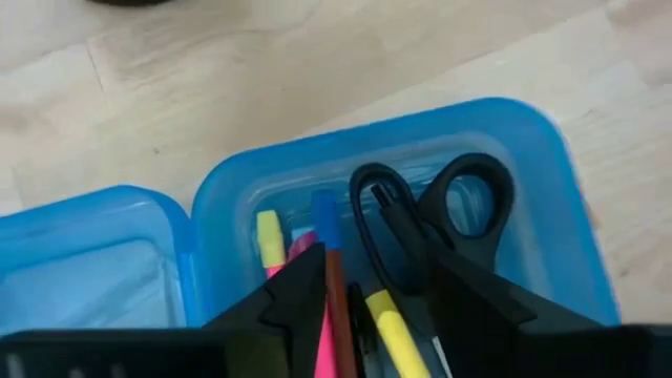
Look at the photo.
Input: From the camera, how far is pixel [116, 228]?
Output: About 15cm.
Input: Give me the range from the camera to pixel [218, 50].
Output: Roughly 17cm.
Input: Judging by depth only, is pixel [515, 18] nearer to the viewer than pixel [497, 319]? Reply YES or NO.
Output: NO
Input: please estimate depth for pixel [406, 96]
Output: 16cm from the camera.
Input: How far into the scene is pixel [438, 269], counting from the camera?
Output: 9cm, roughly.
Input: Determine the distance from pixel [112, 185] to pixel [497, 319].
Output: It's about 18cm.
